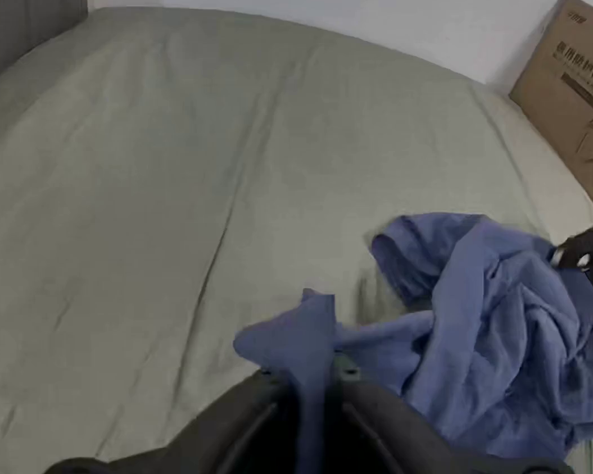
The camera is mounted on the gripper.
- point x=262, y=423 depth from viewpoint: 0.074 m
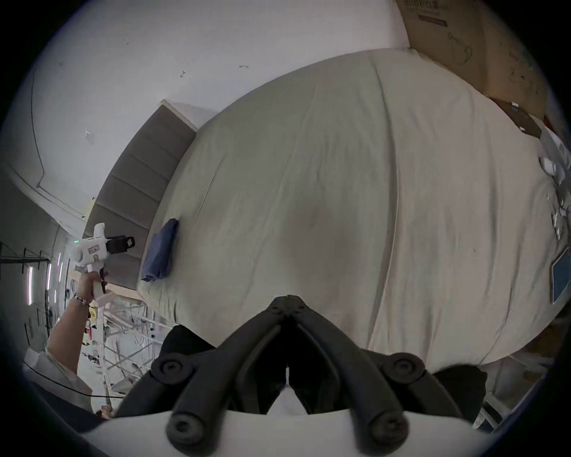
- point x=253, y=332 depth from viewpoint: 0.066 m
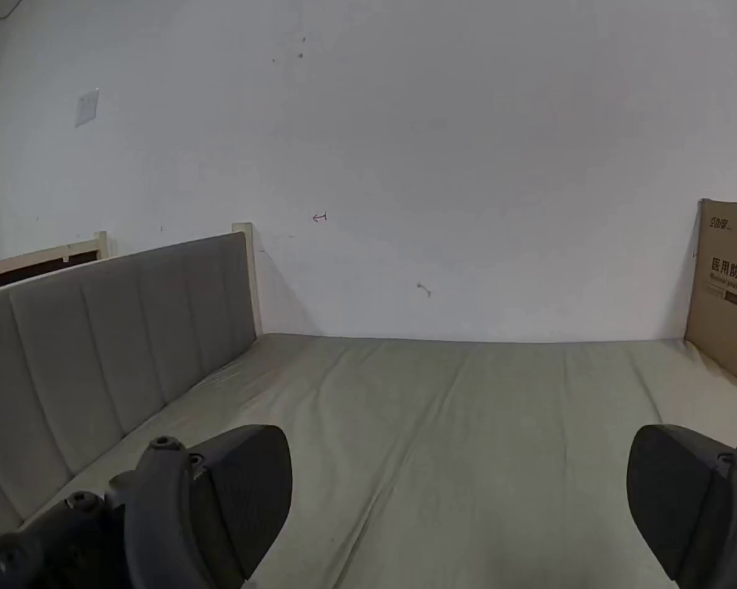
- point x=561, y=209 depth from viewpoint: 0.922 m
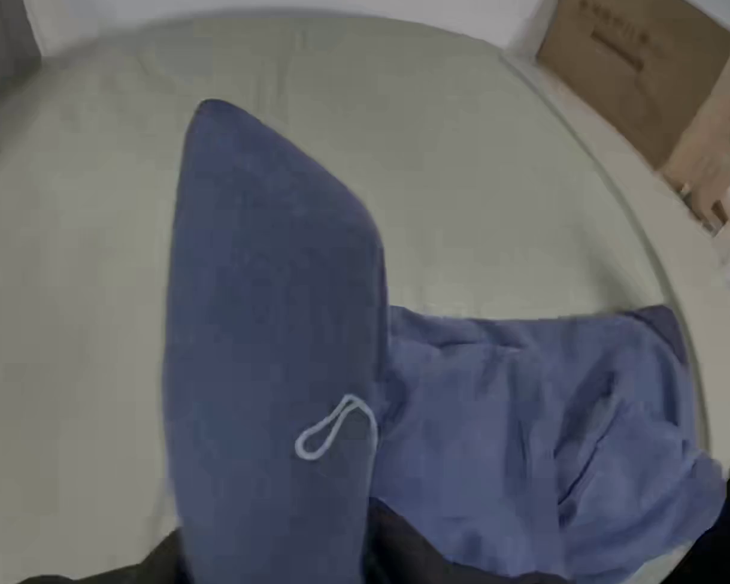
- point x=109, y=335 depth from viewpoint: 0.190 m
